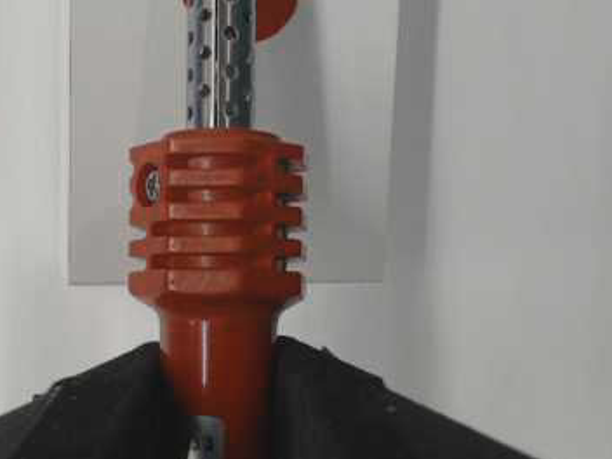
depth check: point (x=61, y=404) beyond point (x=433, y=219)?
no

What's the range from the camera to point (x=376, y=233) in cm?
19.9 cm

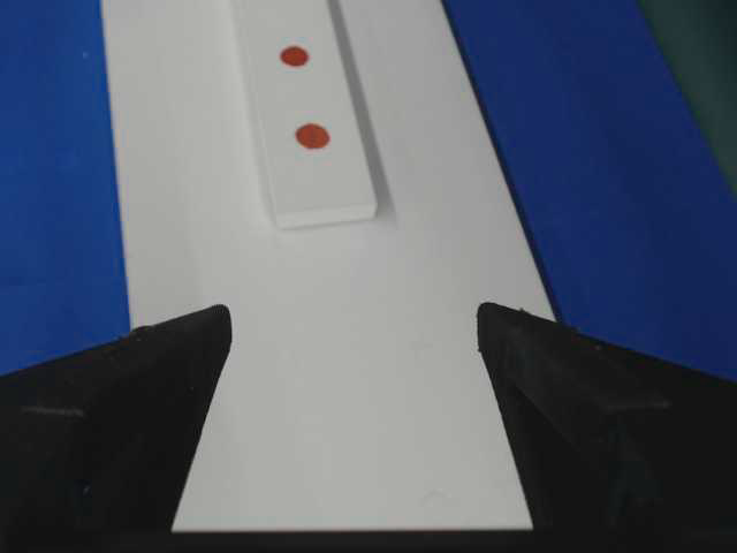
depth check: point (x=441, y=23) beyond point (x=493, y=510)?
yes

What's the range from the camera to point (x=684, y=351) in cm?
40.1 cm

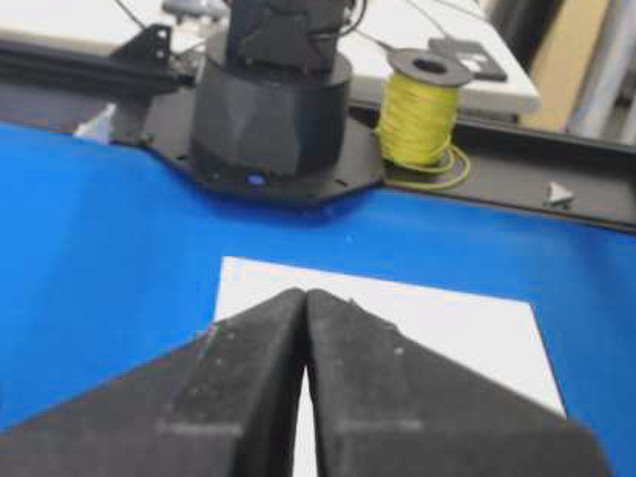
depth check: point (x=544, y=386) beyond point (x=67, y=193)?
no

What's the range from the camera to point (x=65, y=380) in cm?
55.8 cm

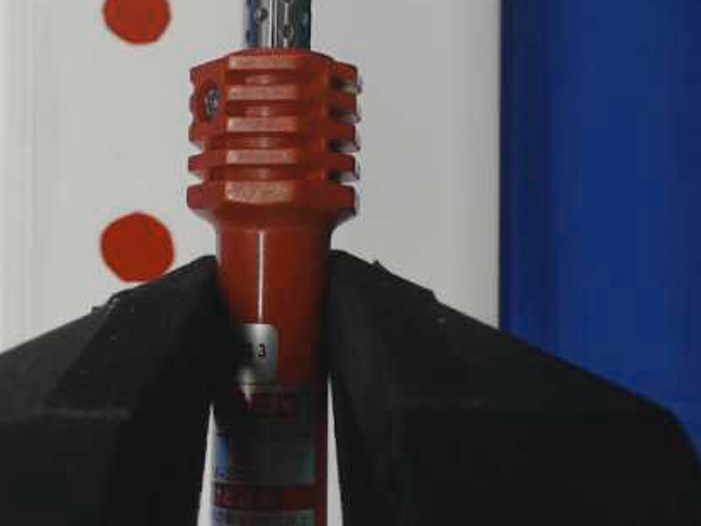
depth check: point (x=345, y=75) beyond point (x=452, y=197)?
no

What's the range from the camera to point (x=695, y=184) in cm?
35.9 cm

